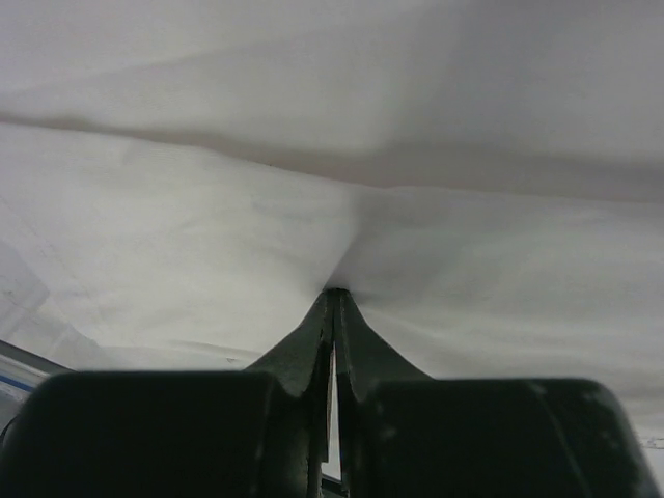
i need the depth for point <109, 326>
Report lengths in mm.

215

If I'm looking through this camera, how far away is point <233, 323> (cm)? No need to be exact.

18

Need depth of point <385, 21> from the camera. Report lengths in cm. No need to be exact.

8

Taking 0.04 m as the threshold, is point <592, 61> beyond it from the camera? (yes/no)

yes

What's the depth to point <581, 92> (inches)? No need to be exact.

3

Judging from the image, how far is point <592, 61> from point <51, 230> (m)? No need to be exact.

0.20

